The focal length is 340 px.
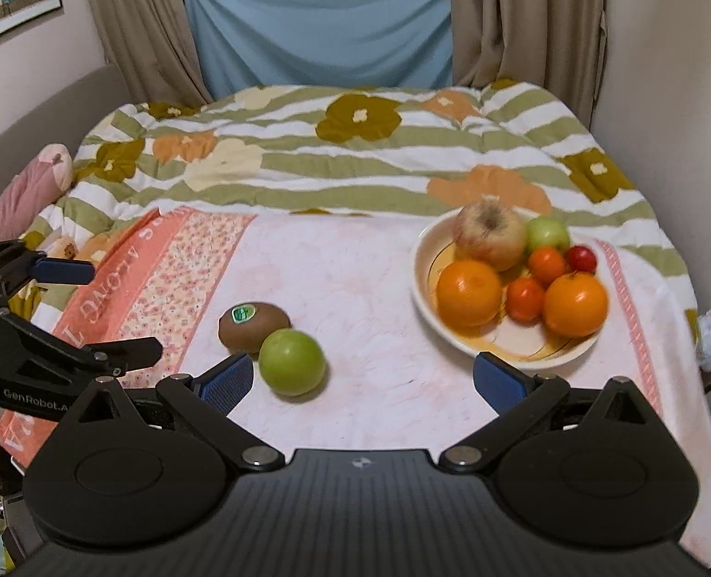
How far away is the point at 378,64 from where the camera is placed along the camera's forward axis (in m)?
1.268

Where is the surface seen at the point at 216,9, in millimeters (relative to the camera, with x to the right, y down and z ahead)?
(-628, -1233, 1066)

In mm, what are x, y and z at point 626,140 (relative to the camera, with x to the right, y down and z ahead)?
(982, -523, 874)

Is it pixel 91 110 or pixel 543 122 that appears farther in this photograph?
pixel 91 110

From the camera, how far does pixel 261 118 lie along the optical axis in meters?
1.050

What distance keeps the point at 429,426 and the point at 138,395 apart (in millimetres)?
222

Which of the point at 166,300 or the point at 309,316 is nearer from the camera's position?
the point at 309,316

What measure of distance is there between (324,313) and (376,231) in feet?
0.410

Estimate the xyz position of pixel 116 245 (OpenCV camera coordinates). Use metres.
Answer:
(-0.325, -0.054, 0.385)

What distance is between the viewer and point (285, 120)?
0.993 meters

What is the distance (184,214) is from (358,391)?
0.374 m

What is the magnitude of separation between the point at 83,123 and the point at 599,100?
2.110 meters

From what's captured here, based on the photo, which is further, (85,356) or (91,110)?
(91,110)

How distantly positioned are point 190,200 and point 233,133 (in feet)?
0.959

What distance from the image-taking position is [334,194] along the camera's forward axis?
2.475ft

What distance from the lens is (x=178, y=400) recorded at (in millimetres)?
76

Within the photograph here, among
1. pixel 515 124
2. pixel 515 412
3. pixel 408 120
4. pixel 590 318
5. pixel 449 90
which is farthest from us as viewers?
pixel 449 90

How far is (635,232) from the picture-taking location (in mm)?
542

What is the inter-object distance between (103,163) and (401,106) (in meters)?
1.006

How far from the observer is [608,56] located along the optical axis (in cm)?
82.5

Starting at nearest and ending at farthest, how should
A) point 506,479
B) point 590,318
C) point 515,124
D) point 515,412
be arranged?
point 506,479
point 515,412
point 590,318
point 515,124

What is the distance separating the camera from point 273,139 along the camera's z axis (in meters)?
0.928

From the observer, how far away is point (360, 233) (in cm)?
39.6
